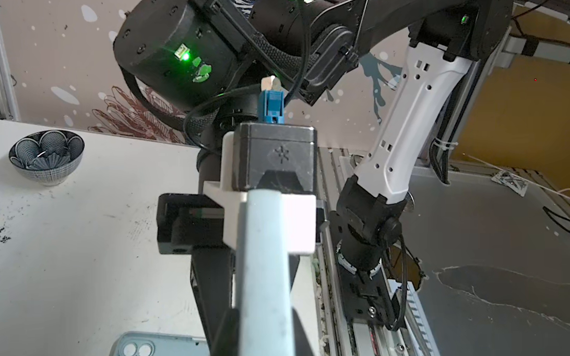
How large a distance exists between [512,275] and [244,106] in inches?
24.08

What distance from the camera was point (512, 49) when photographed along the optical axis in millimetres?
706

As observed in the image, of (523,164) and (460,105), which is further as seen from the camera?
(523,164)

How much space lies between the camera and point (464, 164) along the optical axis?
909 millimetres

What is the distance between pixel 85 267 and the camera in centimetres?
50.6

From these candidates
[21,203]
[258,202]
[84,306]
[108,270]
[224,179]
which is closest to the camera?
[258,202]

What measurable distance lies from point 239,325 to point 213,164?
0.537ft

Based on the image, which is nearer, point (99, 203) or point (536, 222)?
point (99, 203)

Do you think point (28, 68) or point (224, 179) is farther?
point (28, 68)

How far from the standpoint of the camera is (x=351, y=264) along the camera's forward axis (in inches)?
22.73

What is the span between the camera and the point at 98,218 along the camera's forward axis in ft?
1.88

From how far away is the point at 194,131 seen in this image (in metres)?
0.24

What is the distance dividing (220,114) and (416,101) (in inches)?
11.46

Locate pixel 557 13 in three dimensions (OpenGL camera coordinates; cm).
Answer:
(42.9, 24.6, -55.9)

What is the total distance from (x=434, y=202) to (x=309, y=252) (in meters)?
0.71

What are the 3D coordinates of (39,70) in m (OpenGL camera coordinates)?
(-0.545, 0.222, -0.719)

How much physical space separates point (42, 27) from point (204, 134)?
0.67 m

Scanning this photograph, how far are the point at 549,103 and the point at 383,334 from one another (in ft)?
2.28

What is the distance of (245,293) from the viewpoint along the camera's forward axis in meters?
0.08

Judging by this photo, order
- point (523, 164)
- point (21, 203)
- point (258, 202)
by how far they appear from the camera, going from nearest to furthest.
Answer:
point (258, 202) < point (21, 203) < point (523, 164)

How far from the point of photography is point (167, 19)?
0.19 m

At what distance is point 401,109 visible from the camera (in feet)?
1.48

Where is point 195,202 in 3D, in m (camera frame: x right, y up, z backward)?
(-0.051, -0.012, -0.201)
